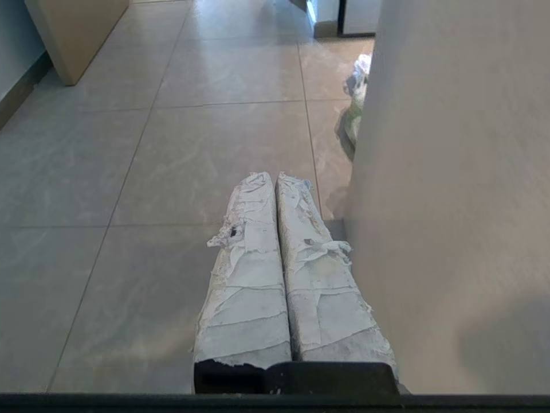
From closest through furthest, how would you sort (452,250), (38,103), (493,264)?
(493,264)
(452,250)
(38,103)

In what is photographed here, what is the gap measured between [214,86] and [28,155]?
76.0 centimetres

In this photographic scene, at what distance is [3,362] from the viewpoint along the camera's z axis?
0.75 meters

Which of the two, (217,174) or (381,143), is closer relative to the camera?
(381,143)

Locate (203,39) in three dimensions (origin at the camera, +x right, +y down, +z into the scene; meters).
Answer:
(-0.366, -0.847, 1.845)

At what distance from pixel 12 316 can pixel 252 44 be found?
4.958 feet

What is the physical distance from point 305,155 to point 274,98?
36.0 cm

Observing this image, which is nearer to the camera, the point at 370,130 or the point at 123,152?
the point at 370,130

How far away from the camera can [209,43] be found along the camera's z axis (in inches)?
71.34

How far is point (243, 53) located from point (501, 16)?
1.55 meters

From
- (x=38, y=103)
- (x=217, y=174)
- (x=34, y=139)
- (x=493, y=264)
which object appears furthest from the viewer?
(x=38, y=103)

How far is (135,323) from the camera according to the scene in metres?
0.82

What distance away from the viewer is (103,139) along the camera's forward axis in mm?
1297

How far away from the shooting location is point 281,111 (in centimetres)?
139.0

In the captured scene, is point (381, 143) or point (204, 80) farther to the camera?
point (204, 80)

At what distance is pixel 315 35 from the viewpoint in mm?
1818

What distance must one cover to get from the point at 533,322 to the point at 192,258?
76.6 cm

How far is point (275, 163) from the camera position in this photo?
118.4 centimetres

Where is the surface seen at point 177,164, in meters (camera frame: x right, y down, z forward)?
(-0.325, -0.139, 1.194)

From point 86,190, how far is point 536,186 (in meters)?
1.15

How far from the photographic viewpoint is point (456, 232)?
1.328 feet

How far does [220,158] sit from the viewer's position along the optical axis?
3.979 feet

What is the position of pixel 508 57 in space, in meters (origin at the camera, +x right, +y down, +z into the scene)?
(0.186, -0.119, 0.313)
